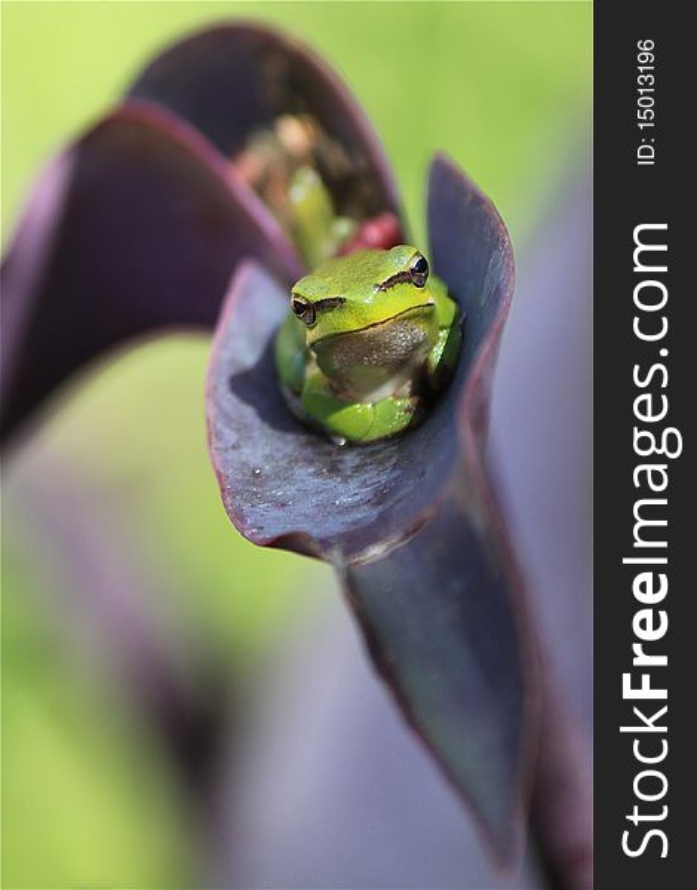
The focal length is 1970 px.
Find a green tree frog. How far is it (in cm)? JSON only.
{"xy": [368, 343], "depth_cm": 18.5}
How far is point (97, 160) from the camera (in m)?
0.226
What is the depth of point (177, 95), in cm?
23.5
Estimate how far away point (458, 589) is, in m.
0.181
